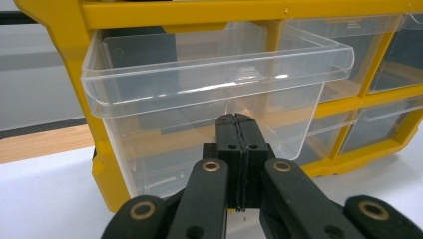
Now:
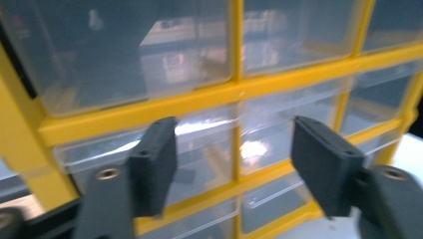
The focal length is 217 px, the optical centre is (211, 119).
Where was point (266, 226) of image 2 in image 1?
hidden
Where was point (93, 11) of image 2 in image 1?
out of view
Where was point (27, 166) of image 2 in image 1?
[69, 43]
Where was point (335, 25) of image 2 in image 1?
out of view
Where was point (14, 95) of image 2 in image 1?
out of view
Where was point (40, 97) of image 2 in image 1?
out of view
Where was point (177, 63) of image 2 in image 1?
out of view
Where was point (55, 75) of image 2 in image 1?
out of view
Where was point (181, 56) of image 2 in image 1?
out of view
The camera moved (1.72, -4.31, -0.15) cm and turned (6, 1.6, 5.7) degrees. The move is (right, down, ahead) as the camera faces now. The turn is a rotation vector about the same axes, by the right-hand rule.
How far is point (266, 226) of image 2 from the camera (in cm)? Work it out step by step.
In image 1: hidden, so can't triangulate
Depth by eye: about 26.1 cm
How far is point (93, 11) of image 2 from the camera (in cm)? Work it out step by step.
In image 1: out of view, so can't triangulate
Depth by eye: about 10.5 cm
